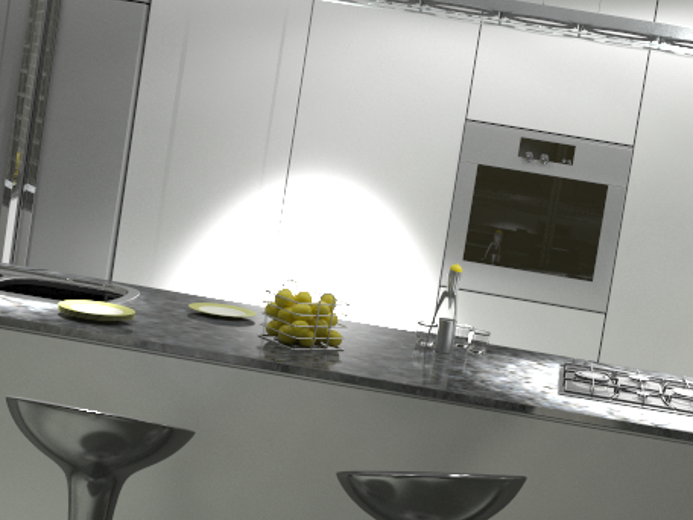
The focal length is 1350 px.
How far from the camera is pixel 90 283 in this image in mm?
4699

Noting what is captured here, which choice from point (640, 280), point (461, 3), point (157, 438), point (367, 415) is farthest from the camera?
point (640, 280)

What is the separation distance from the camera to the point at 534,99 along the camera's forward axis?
215 inches

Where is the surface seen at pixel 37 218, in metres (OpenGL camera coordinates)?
(-1.28, 0.18, -5.82)

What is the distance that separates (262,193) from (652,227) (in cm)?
163

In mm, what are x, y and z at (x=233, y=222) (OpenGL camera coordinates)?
(-467, 157, -5729)

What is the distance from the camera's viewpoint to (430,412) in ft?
12.2

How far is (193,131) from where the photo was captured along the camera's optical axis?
5.72m

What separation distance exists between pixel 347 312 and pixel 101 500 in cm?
238

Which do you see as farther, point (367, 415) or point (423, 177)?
point (423, 177)

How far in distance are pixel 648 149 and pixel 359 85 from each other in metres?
1.22

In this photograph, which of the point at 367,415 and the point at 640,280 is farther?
the point at 640,280

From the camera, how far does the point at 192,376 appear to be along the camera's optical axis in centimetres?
383

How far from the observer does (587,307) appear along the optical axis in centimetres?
551

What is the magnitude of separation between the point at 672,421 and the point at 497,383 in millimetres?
518

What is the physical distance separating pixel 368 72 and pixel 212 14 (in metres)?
0.70

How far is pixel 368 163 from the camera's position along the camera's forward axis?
561cm

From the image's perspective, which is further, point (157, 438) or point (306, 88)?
point (306, 88)

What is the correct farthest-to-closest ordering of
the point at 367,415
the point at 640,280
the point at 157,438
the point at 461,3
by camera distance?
the point at 640,280, the point at 461,3, the point at 367,415, the point at 157,438

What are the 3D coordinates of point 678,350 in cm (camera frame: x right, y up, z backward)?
(137, -38, -546)

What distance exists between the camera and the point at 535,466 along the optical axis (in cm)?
369

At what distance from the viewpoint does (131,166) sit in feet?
19.0

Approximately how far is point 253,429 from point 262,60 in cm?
224
